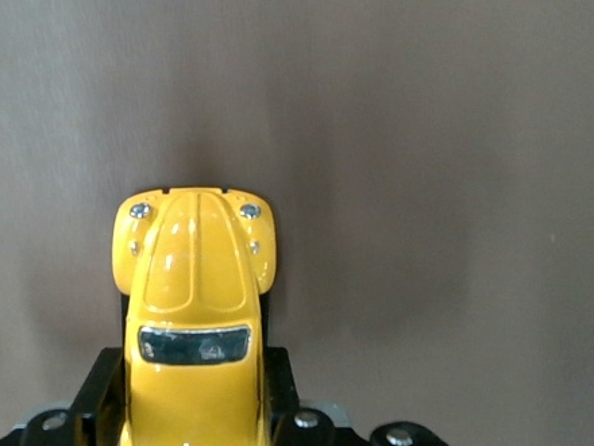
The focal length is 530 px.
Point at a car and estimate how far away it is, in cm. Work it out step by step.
Position in the image: (192, 246)
Edge pixels: (124, 341), (263, 341)
Apparent span = 263 - 124 = 139 px
Physical span ≈ 3.8 cm
Depth = focal length · physical span / apparent span = 530 · 3.8 / 139 = 14.5 cm
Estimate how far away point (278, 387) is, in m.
0.135
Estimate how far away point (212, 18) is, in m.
0.154
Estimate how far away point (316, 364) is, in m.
0.173
